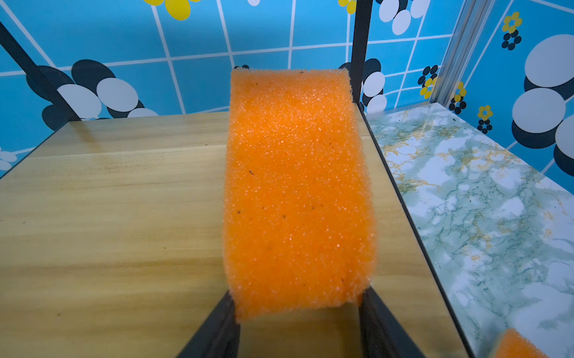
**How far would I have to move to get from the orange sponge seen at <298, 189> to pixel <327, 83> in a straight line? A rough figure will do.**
63 mm.

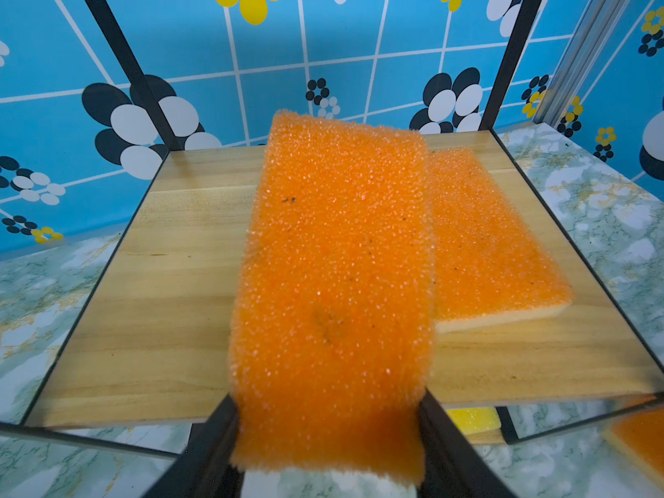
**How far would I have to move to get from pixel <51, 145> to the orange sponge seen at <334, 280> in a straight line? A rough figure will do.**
492 mm.

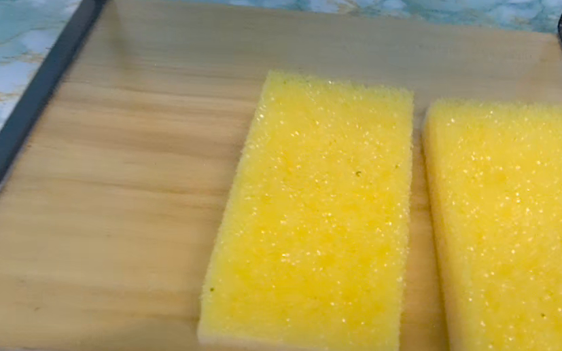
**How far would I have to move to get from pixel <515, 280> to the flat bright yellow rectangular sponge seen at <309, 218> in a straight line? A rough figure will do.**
75 mm.

